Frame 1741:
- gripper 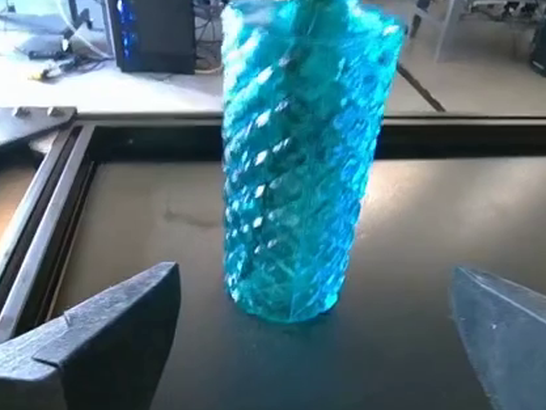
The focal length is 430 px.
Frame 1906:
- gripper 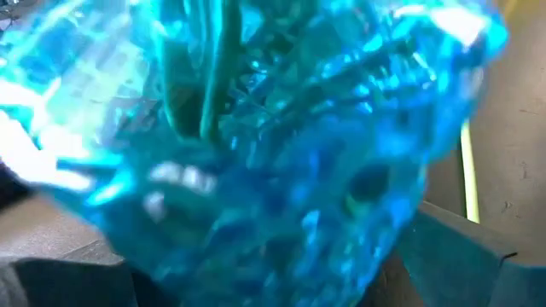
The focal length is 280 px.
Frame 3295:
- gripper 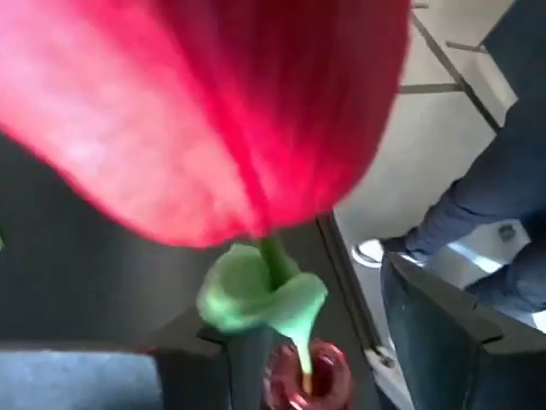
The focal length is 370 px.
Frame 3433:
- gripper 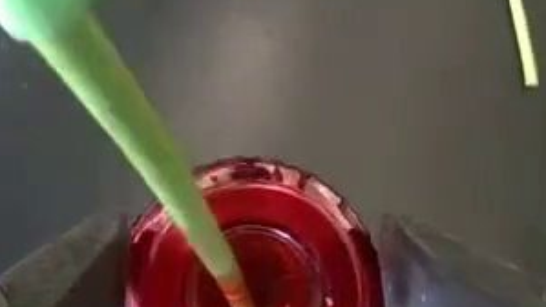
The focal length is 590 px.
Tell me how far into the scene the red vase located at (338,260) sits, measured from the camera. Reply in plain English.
The distance between the camera and the red vase located at (338,260) comes out to 10.2 centimeters.
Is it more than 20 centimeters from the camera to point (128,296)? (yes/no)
no
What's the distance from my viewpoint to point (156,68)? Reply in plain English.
Seen from the camera, point (156,68) lies at a depth of 23.5 centimeters.
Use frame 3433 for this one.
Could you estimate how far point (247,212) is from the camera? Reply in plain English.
Point (247,212) has a depth from the camera of 10.3 centimeters.
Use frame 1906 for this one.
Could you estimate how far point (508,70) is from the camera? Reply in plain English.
Relative to the camera, point (508,70) sits at a depth of 20.9 centimeters.
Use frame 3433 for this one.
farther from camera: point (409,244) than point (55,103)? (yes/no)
no
